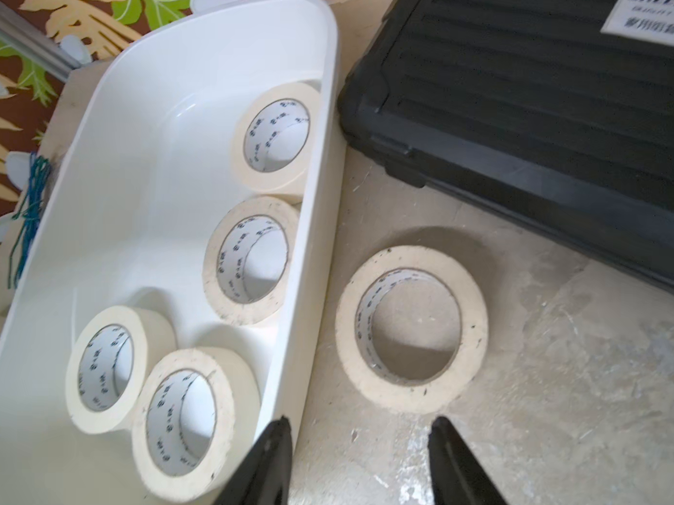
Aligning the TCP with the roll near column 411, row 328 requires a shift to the right.
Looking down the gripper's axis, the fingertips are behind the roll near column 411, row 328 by 0.158 m.
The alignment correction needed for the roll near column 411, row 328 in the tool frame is 0.046 m to the right and 0.090 m down.
